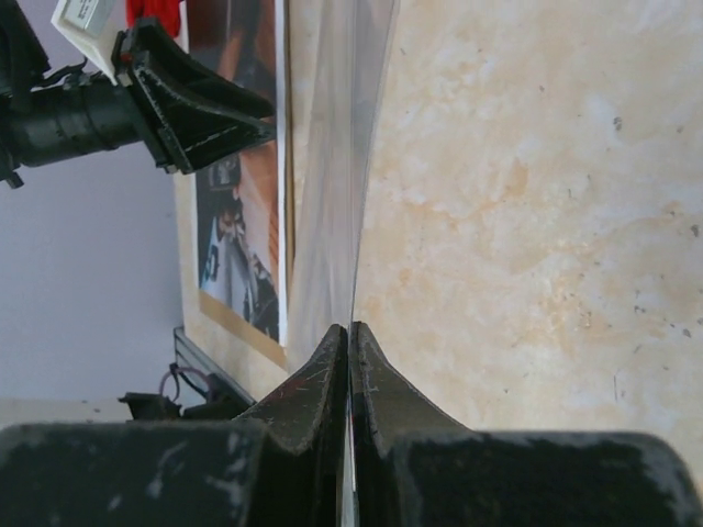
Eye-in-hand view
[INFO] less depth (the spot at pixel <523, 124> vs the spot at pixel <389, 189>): the spot at pixel <523, 124>
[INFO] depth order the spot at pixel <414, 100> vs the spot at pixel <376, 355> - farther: the spot at pixel <414, 100>
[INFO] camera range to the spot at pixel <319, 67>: 0.40 metres
